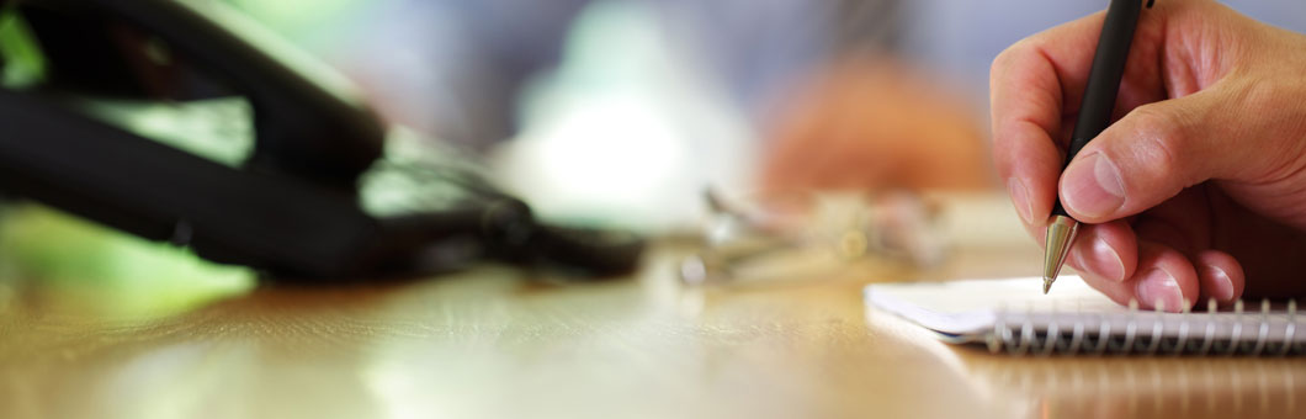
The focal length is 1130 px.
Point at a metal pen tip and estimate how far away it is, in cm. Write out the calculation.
Position in the image: (1057, 247)
Endpoints: (1044, 292), (1065, 216)
Size in pixels = √((1065 − 1044)² + (292 − 216)²) = 79 px
Physical size ≈ 2.2 cm
Distance from the camera = focal length × physical size / size in pixels = 1130 × 2.2 / 79 = 31.5 cm
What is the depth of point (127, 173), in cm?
41.0
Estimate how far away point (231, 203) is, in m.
0.418
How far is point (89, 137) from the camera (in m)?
0.407
